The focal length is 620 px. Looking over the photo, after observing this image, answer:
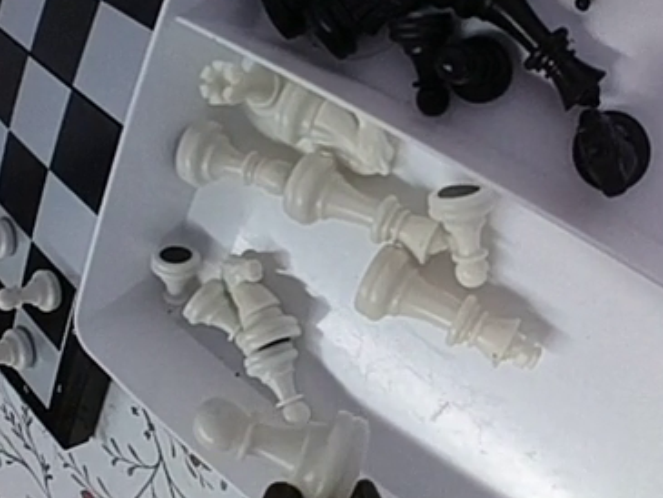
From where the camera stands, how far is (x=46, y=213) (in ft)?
0.695

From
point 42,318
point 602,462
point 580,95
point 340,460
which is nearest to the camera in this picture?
point 340,460

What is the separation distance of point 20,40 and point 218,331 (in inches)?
5.27

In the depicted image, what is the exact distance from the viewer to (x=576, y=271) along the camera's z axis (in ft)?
0.452

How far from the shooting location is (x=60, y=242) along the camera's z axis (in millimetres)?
209

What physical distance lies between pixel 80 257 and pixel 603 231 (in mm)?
168

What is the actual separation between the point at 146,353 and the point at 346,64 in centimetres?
10.4

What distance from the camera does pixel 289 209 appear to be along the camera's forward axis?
15.4 cm

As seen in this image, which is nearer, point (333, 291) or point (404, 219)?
point (404, 219)

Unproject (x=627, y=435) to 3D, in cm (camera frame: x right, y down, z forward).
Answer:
(7.3, 4.7, 13.7)

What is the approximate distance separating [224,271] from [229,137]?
0.039 meters

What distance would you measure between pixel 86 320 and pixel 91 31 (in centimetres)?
9.4

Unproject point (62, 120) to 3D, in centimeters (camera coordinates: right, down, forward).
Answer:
(-9.4, -4.3, 19.9)

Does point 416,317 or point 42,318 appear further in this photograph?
point 42,318

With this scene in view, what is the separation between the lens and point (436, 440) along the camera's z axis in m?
0.164

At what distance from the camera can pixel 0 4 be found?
21.1 cm

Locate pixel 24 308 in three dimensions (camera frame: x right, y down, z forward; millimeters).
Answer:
(-123, 26, 230)

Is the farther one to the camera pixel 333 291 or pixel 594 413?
pixel 333 291

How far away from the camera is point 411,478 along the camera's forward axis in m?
0.170

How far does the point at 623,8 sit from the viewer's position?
0.120m

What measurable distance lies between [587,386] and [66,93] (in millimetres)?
185

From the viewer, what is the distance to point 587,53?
127 mm

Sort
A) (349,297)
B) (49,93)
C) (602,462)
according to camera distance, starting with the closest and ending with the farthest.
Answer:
(602,462)
(349,297)
(49,93)
